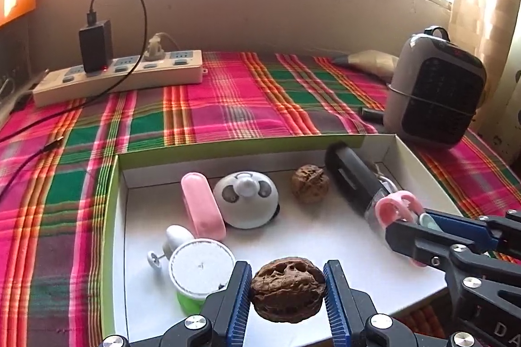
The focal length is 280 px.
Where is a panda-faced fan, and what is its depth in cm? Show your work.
Position in the image: (246, 198)
Edges: (236, 172), (259, 227)
Size in the image = sqrt((259 - 236)^2 + (227 - 172)^2) = 60 px
Physical size ≈ 4.1 cm
Distance from the camera = focal length * physical size / size in the image = 280 * 4.1 / 60 = 19.1 cm
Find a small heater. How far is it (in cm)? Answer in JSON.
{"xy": [435, 90], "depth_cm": 25.7}
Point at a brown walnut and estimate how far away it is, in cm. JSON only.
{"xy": [289, 289], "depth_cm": 10.3}
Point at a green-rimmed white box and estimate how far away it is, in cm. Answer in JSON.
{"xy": [110, 216], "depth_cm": 14.0}
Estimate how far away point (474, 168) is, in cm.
31.8
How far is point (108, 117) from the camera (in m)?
0.257
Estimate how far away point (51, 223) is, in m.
0.157
